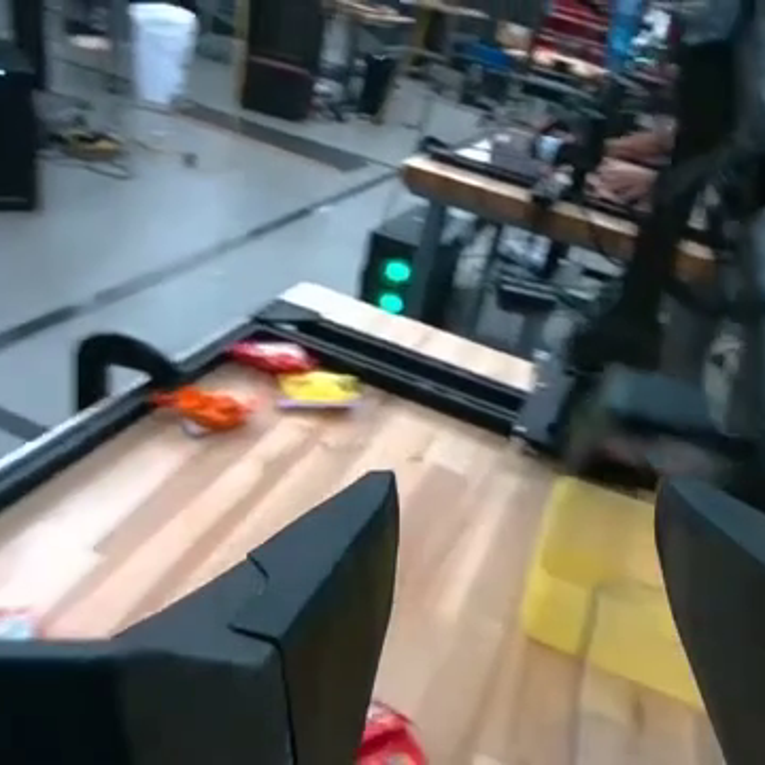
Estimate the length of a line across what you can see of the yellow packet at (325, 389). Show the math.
True size ≈ 7.8 cm
Endpoints: (281, 389), (360, 389)
Size in pixels = 360 - 281 = 79 px
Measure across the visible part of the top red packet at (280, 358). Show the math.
True size ≈ 8.0 cm
Endpoints: (232, 358), (311, 358)
Size in pixels = 311 - 232 = 79 px
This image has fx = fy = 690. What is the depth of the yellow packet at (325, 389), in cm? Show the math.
Distance from the camera = focal length × true size / size in pixels = 690 × 7.8 / 79 = 68.1 cm
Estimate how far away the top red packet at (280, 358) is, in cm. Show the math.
Distance from the camera = focal length × true size / size in pixels = 690 × 8.0 / 79 = 69.9 cm
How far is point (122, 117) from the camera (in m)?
4.638
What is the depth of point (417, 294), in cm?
193.2
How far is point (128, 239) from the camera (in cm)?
306.8
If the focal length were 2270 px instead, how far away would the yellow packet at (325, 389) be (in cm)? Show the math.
Distance from the camera = focal length × true size / size in pixels = 2270 × 7.8 / 79 = 224.1 cm
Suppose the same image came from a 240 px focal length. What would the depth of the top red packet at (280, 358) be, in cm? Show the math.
Distance from the camera = focal length × true size / size in pixels = 240 × 8.0 / 79 = 24.3 cm
